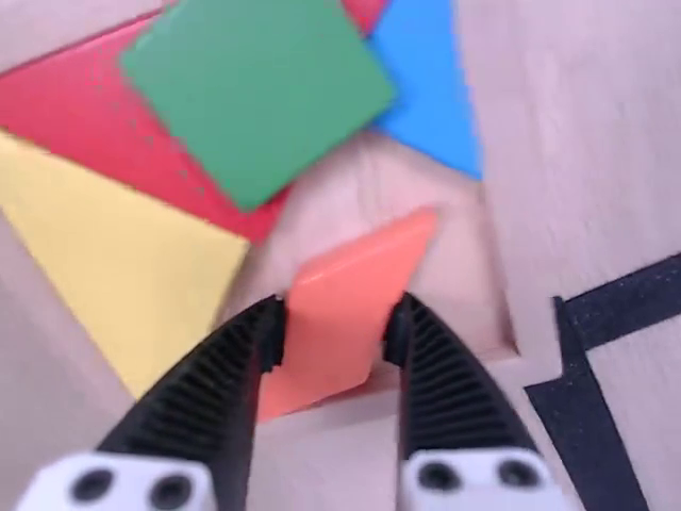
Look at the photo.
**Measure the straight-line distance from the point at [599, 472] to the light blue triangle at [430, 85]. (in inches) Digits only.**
5.3

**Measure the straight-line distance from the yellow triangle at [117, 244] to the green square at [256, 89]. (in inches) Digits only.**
2.0

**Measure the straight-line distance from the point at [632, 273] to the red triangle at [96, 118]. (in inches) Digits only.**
5.0

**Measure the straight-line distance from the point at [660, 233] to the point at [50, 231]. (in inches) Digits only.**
5.5

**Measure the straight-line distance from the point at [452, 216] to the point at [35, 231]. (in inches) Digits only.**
3.8

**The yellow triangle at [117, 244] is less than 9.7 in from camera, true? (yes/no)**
yes

